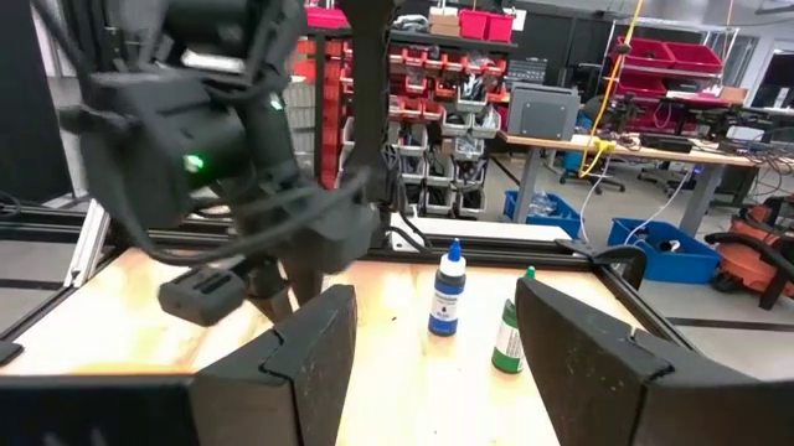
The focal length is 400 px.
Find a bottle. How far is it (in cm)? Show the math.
Pixel: (450, 274)
Edges: (434, 285), (463, 289)
Span in pixels = √((463 − 434)² + (289 − 285)²) = 29 px
True span ≈ 3.3 cm
Depth = focal length × true span ÷ span in pixels = 400 × 3.3 ÷ 29 = 45.5 cm
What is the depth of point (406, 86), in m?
2.011
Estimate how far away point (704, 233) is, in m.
2.681
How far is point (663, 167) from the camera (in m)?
4.198
